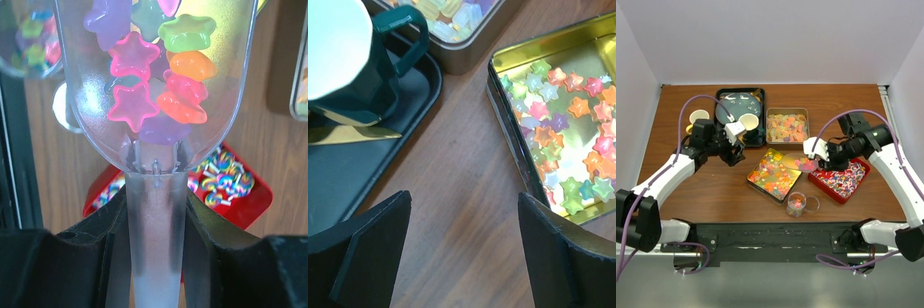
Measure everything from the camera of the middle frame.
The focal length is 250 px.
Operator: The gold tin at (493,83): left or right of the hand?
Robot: right
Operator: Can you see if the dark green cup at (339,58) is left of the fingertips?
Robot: Yep
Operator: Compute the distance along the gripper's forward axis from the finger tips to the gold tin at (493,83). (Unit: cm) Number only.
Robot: 12.8
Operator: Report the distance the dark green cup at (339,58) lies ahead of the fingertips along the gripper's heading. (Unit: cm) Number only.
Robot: 7.4
